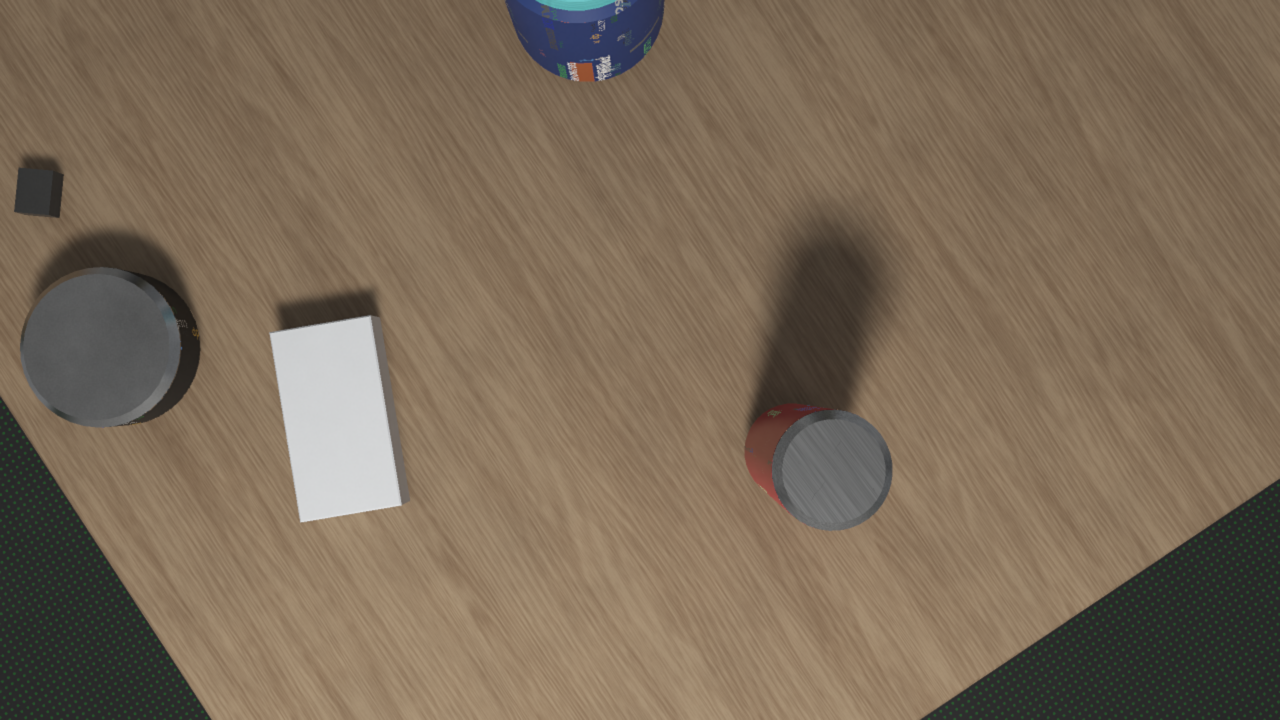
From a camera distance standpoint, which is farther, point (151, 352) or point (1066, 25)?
point (1066, 25)

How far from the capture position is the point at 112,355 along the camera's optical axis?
574mm

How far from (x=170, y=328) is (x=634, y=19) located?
0.952ft

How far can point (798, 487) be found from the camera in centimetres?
47.4

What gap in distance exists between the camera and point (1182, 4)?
612mm

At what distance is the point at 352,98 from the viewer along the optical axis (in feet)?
2.01

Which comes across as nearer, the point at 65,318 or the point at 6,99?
the point at 65,318

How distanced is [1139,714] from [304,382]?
126.8 centimetres

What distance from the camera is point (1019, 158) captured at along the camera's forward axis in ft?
2.00

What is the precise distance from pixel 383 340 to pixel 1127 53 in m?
0.45

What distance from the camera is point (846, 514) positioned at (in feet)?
1.55

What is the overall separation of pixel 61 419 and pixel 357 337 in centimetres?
17.8

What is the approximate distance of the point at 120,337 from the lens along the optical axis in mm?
574

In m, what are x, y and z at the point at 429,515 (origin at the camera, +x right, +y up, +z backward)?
(-0.117, -0.087, -0.607)

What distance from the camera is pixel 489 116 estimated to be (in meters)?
0.61

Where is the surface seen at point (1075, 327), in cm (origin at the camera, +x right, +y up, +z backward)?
(24.3, 1.8, -60.9)
